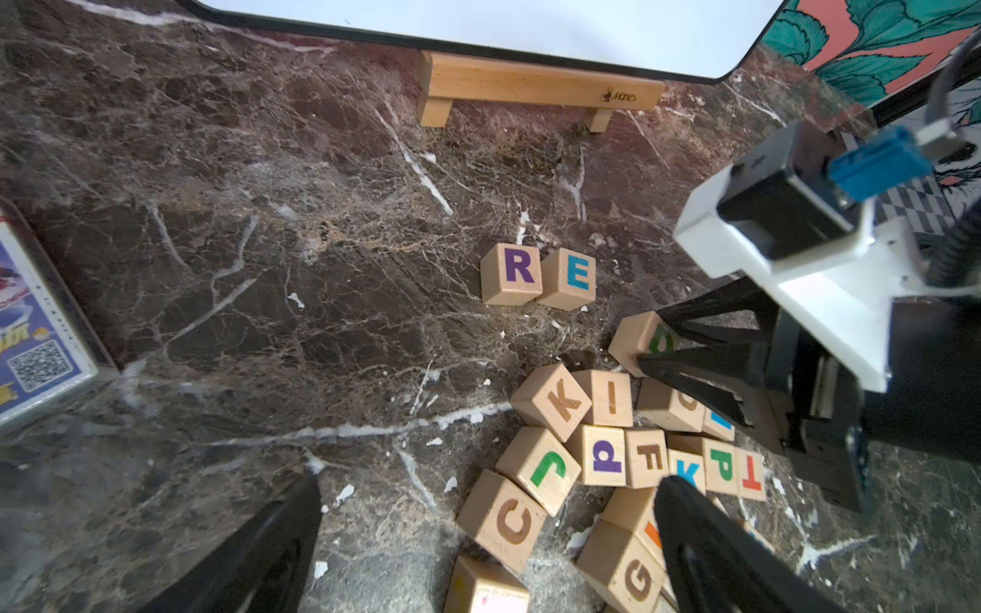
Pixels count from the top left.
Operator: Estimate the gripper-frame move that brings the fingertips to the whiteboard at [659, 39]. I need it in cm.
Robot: Right 13.2 cm, then up 13.3 cm, then forward 24.7 cm
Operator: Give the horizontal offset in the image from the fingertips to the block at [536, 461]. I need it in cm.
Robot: Right 2.9 cm
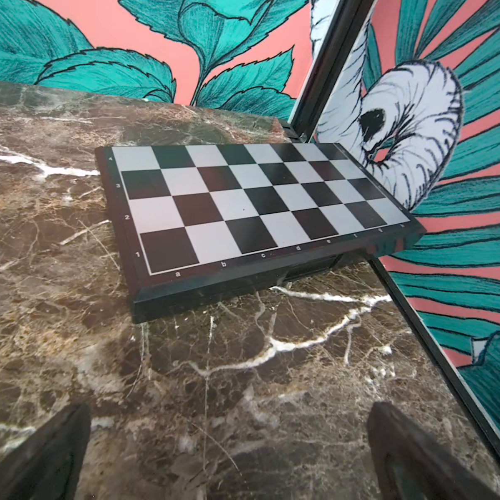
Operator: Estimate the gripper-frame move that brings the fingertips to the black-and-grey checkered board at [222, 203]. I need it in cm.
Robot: Left 0.4 cm, then up 2.2 cm, then forward 16.0 cm
